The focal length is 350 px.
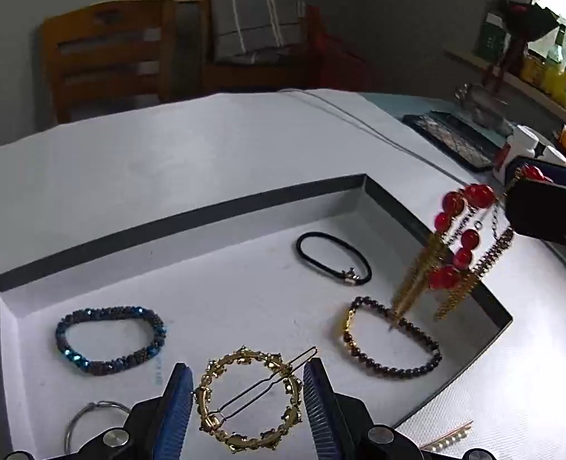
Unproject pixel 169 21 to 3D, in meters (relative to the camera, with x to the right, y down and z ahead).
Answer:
(-0.315, -0.644, 0.864)

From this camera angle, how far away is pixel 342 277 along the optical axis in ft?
0.78

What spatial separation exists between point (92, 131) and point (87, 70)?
2.334 ft

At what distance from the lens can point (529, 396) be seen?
18.9 centimetres

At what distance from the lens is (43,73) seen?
828 mm

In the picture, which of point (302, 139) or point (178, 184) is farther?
point (302, 139)

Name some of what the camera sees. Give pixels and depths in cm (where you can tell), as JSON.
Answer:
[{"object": "pearl hair clip", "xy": [446, 436], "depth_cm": 16.1}, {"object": "thin silver ring", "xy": [93, 418]}]

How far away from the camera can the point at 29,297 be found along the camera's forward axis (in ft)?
0.56

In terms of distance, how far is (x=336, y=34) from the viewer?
1.16 meters

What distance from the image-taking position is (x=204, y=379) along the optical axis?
0.372 ft

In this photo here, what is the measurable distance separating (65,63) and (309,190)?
1.00 m

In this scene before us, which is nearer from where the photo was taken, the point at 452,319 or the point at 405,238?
the point at 452,319

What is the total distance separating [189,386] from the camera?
10.4 centimetres

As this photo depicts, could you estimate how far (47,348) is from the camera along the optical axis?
16.3cm

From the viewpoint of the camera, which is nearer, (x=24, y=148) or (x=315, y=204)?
(x=315, y=204)

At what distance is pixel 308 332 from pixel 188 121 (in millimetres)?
319

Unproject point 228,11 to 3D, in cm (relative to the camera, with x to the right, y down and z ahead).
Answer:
(-14.5, -68.4, 90.4)

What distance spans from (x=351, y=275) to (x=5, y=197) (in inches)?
13.22
